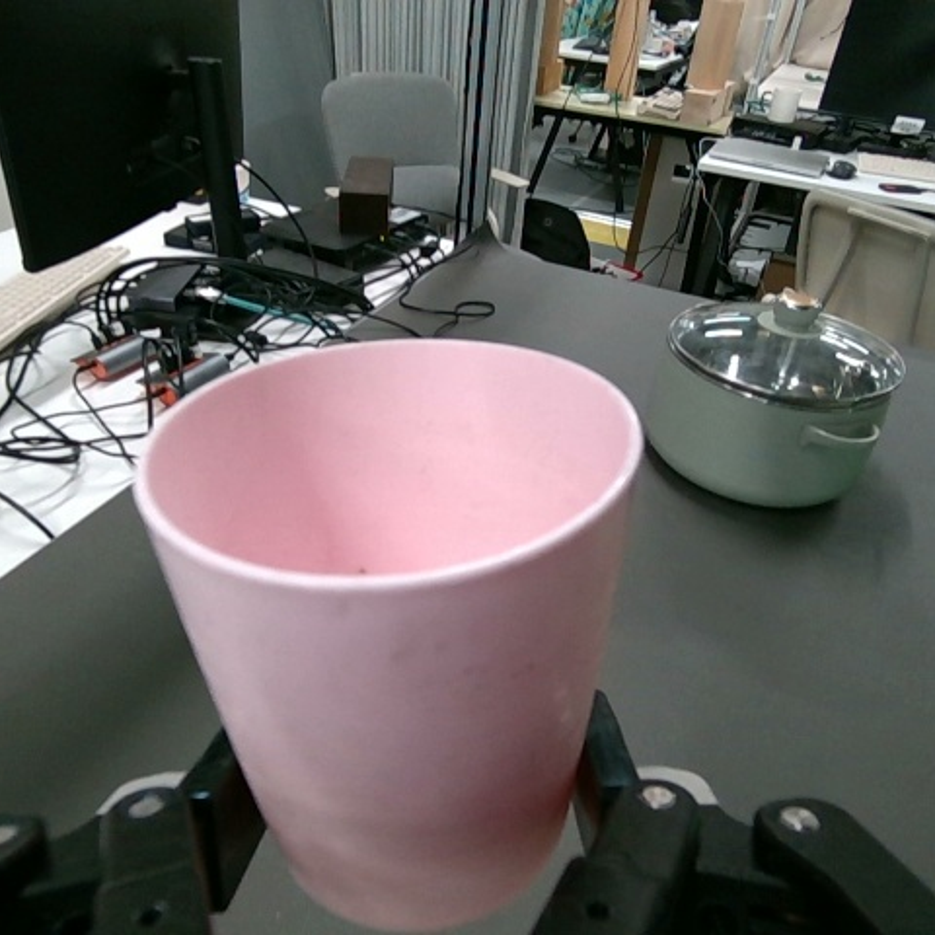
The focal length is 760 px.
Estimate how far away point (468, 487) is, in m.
0.15
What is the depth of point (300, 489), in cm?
14.2
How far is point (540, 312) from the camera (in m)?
1.17
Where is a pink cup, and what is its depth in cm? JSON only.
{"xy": [400, 587], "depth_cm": 8.0}
